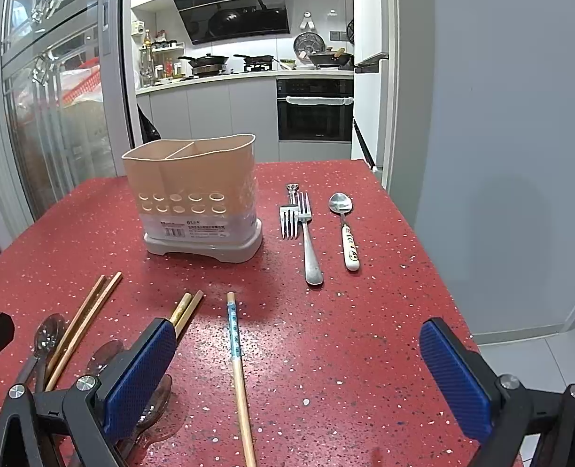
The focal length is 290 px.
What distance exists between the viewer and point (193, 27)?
78.41 inches

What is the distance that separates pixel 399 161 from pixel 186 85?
1947mm

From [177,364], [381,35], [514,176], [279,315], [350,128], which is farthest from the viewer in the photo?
[350,128]

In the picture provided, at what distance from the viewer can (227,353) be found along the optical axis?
0.219 meters

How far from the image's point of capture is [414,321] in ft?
0.774

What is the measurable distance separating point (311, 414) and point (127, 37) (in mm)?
821

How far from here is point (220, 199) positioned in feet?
0.944

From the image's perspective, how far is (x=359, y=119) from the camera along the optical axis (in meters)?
1.050

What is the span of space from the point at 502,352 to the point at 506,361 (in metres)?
0.042

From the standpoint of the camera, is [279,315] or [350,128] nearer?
[279,315]

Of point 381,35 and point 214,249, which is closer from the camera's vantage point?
point 214,249

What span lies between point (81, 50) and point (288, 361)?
0.882 m

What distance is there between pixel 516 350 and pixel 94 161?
5.169 ft

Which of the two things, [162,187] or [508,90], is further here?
[508,90]

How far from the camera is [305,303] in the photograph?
0.874 ft

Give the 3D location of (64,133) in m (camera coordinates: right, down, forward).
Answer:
(-0.702, -0.317, 0.666)

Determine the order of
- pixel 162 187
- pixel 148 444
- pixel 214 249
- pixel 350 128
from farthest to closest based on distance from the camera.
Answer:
pixel 350 128
pixel 214 249
pixel 162 187
pixel 148 444

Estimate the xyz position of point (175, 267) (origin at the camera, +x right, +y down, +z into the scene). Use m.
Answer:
(-0.132, 0.040, 0.322)

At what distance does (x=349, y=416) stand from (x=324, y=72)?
6.447 feet

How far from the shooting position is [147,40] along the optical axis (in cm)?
190.8

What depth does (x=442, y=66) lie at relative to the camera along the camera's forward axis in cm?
35.9

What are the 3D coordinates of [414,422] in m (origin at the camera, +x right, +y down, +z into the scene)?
(0.087, 0.131, 0.154)

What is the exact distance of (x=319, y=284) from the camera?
0.948ft
